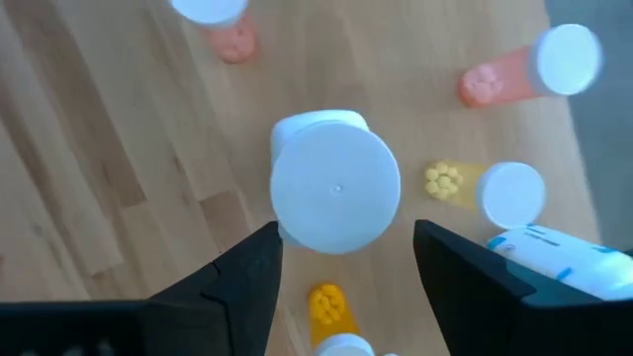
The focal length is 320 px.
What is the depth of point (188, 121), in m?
0.300
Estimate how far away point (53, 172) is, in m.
0.291
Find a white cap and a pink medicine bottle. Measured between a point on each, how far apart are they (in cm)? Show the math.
White cap: pixel (510, 186), depth ≈ 12.2 cm
Pink medicine bottle: pixel (552, 67), depth ≈ 11.9 cm
Offset in the image plane ≈ 4.7 cm
Depth offset = 12.2 − 11.9 = 0.3 cm
Straight-line distance = √(offset in the image plane² + depth offset²) = √(4.7² + 0.3²) = 4.7 cm
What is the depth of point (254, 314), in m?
0.075
